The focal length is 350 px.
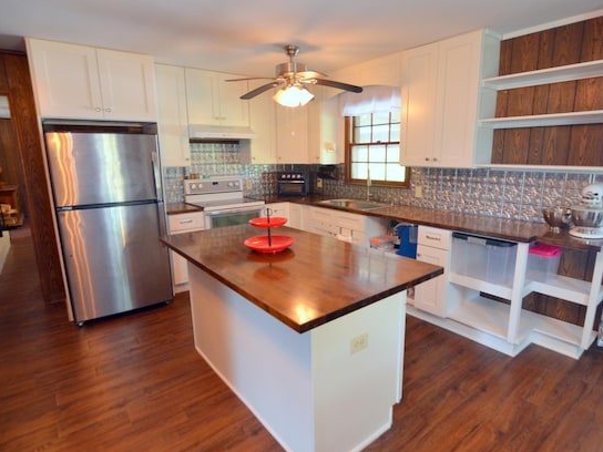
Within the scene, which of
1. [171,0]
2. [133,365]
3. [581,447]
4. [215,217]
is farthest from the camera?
[215,217]

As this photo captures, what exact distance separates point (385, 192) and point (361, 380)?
8.30 ft

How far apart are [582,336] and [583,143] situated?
1379 mm

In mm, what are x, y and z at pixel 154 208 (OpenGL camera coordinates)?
(-1375, 162, -3312)

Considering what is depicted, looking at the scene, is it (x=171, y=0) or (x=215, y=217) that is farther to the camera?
(x=215, y=217)

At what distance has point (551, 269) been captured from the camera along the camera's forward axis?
8.80ft

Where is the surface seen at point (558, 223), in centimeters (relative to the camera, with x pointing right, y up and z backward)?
(184, 2, -239)

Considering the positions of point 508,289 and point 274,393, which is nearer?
point 274,393

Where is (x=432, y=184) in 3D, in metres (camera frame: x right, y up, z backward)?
(1.30, 0.41, -3.36)

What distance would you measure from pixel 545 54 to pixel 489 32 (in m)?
0.45

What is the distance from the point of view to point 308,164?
466 centimetres

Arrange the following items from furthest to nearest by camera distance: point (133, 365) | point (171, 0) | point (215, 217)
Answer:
point (215, 217)
point (133, 365)
point (171, 0)

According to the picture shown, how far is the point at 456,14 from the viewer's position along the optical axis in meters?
2.30

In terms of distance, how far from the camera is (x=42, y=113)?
2.85m

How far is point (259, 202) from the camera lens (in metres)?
4.04

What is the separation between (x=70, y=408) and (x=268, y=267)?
1539 millimetres

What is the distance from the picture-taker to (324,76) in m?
2.30

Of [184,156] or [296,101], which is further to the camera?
[184,156]

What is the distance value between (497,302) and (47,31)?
422 centimetres

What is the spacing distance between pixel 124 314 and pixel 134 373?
3.60 ft

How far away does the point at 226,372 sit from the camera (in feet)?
7.50

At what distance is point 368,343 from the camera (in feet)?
5.46

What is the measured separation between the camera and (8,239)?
5.99 meters
